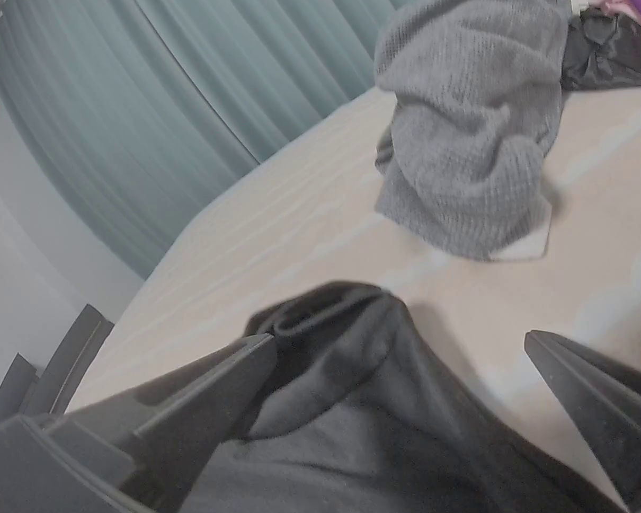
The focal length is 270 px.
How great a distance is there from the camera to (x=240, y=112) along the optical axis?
4.193 ft

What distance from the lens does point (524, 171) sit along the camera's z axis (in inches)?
3.22

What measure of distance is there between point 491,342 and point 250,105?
1.451 meters

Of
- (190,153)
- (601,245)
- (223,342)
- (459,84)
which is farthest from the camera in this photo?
(190,153)

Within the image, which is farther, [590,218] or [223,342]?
[223,342]

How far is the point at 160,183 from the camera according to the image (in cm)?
163.7

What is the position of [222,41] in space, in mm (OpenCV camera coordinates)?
(-529, -967, 1058)

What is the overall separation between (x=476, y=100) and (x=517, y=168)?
0.146 ft

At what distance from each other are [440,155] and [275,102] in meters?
1.339

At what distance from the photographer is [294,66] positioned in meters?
1.096

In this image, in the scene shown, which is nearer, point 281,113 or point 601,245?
point 601,245

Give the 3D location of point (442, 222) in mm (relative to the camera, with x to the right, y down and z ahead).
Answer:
(57, -15, 121)

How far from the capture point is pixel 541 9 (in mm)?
110

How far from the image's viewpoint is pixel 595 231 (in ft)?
0.266

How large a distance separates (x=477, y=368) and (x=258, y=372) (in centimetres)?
7.9

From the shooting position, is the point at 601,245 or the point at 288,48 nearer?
the point at 601,245

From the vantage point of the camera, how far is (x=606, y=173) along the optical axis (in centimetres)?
8.7

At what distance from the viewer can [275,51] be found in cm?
106.0

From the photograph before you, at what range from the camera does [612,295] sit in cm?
6.5

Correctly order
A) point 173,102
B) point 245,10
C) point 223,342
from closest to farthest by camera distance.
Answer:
point 223,342, point 245,10, point 173,102

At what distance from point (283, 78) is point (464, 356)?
137.2cm

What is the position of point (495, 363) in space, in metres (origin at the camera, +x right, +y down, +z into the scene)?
(0.063, 0.043, 0.089)

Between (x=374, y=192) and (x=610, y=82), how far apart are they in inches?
8.94
